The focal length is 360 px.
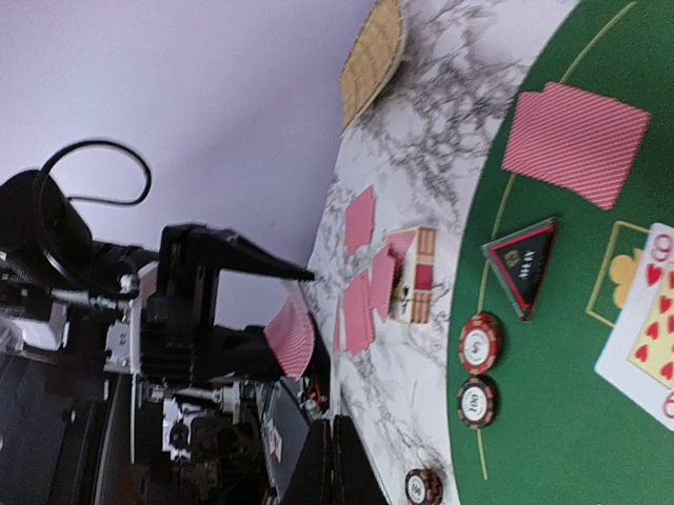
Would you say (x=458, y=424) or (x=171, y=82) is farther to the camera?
(x=171, y=82)

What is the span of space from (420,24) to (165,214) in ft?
1.76

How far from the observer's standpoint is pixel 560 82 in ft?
0.65

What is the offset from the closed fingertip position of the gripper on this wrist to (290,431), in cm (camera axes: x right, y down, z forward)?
(-8.1, 33.2, 60.4)

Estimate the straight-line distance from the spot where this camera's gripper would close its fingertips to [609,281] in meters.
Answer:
0.17

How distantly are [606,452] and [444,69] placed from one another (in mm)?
365

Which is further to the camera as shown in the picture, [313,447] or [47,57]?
[47,57]

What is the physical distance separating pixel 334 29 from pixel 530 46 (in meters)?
0.43

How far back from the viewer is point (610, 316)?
15.6 cm

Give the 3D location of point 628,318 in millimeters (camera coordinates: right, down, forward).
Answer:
(159, 36, 144)

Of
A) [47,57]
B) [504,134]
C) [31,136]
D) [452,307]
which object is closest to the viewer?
[504,134]

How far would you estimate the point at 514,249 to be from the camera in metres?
0.23

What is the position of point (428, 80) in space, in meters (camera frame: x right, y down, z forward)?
(0.113, -0.192, 0.370)

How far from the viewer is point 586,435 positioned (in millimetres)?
153

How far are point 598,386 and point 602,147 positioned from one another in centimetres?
13.9

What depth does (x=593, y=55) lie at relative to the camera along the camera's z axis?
0.553 ft

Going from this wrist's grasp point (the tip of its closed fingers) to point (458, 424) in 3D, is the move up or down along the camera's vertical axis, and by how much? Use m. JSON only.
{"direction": "down", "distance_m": 0.090}

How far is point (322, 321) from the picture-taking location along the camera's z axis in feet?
1.98

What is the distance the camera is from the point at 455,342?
284 millimetres

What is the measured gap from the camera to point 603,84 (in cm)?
16.4

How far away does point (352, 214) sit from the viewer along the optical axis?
21.22 inches

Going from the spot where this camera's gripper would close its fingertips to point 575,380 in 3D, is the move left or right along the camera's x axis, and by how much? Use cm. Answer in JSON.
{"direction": "right", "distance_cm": 14.4}

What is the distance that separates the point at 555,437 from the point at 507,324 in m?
0.09

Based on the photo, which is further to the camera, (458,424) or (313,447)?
(458,424)

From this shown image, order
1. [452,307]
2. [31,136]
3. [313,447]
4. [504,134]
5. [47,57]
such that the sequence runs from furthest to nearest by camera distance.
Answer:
[31,136] → [47,57] → [452,307] → [504,134] → [313,447]

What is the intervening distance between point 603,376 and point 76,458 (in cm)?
428.7

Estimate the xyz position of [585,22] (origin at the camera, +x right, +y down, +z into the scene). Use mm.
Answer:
(176, -156, 171)
